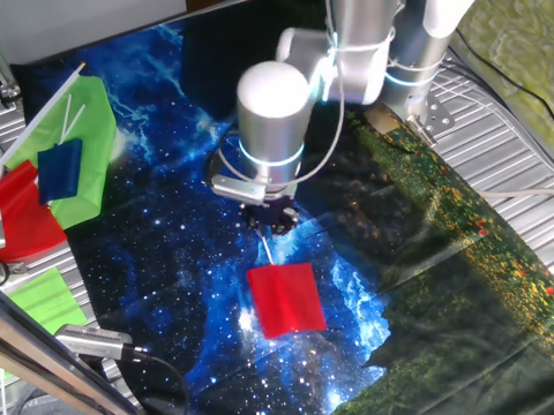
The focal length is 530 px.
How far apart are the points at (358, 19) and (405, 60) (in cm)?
34.7
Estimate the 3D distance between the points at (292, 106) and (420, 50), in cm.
43.4
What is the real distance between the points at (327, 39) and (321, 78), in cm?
7.1
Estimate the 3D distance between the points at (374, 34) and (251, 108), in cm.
20.1
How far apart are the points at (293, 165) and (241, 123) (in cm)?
11.4
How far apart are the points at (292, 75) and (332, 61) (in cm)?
12.5
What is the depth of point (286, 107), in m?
0.676
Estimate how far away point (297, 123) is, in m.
0.717
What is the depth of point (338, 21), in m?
0.733
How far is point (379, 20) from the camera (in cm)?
70.9
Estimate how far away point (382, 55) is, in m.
0.751
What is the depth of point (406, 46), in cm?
99.7
